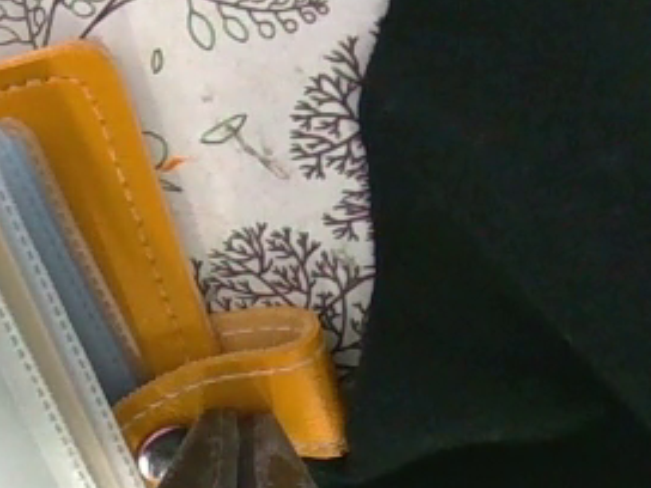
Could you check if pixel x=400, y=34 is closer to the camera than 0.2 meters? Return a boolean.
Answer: true
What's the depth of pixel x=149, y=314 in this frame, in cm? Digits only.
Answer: 13.8
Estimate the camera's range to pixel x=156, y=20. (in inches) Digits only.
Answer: 4.9
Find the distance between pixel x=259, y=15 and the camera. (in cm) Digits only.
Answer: 12.5
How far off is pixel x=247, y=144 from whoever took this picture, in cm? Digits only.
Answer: 13.3
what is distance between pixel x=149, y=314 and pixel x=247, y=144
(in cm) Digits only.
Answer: 2.6
